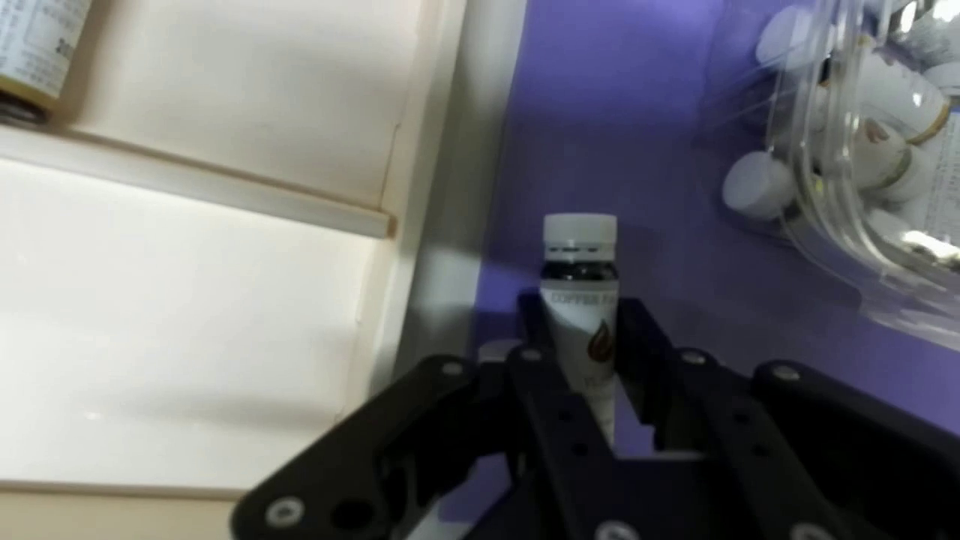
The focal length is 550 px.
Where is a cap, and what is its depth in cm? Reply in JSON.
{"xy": [758, 182], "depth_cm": 19.2}
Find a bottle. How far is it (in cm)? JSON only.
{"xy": [578, 276], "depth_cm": 15.5}
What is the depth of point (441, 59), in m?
0.16
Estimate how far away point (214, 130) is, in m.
0.15
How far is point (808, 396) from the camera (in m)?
0.11
